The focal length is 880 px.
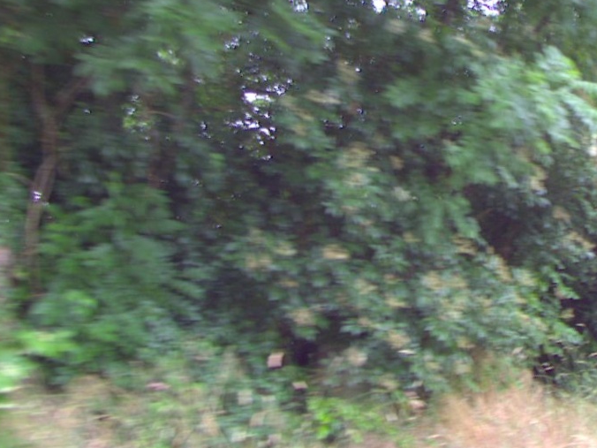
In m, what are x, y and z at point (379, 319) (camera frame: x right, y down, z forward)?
(0.46, 0.52, 4.86)

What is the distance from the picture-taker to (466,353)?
550cm

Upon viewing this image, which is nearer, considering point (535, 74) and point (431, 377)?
point (535, 74)

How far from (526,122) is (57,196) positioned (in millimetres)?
2632

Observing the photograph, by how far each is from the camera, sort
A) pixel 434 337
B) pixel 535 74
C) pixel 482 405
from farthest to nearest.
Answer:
pixel 482 405 > pixel 434 337 > pixel 535 74

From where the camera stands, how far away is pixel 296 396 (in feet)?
18.6

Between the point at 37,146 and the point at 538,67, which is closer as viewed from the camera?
the point at 538,67

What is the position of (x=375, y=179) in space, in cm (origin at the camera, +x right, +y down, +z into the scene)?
(46, -24, 509)

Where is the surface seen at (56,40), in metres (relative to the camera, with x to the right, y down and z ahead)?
(-1.16, -0.85, 4.40)

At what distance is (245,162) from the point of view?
5376 mm

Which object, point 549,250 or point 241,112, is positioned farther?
point 549,250

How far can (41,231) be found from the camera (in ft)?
15.7

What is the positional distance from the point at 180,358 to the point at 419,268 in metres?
1.93

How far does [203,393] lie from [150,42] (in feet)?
5.81

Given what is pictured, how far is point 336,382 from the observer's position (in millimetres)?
5315

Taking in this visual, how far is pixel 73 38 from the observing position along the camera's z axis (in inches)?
170

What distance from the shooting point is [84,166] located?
4.88 m

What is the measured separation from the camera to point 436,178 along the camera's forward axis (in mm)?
7113

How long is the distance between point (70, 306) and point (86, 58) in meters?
1.22

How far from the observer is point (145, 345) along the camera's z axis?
4.73m

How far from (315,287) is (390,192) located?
79 centimetres

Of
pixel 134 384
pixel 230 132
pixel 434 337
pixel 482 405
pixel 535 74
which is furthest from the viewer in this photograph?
pixel 482 405

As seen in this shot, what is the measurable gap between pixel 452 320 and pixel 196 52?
2075 mm
